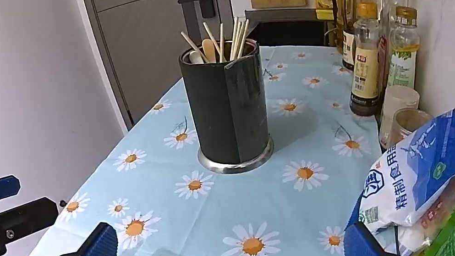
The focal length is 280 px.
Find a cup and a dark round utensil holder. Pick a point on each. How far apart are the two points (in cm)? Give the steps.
Cup: at (398, 97), depth ≈ 32.5 cm
Dark round utensil holder: at (225, 95), depth ≈ 33.7 cm
Difference across the image ≈ 23.2 cm
Depth difference = 33.7 - 32.5 = 1.2 cm
Straight-line distance = sqrt(difference across the image^2 + depth difference^2) = sqrt(23.2^2 + 1.2^2) = 23.2 cm
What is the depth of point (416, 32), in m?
0.312
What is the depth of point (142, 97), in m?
1.794
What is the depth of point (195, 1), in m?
1.297
